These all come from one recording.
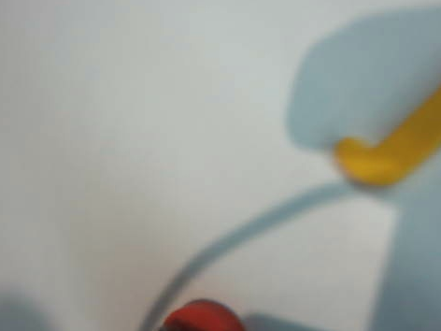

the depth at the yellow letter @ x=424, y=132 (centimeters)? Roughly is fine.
7 cm
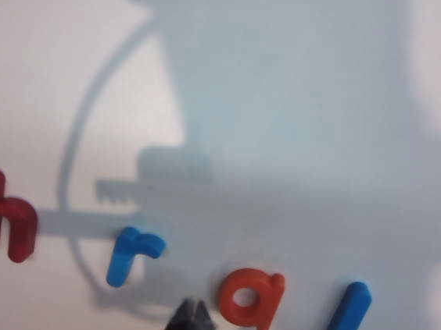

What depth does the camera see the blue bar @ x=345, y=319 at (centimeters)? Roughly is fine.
12 cm
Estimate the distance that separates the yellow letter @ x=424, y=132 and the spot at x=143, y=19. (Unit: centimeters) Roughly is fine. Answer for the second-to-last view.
7 cm
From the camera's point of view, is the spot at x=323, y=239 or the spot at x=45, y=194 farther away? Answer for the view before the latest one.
the spot at x=45, y=194
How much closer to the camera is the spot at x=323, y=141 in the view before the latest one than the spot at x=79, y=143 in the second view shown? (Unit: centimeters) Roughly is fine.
4 cm
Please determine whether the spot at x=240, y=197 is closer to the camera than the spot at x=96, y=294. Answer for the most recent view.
yes
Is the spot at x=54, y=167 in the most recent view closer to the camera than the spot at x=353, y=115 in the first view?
no
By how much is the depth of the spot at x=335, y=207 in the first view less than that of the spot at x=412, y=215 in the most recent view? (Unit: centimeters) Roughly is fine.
3 cm
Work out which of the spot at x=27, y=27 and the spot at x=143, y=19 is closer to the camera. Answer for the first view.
the spot at x=143, y=19
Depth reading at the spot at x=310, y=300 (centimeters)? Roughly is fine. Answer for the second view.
13 cm
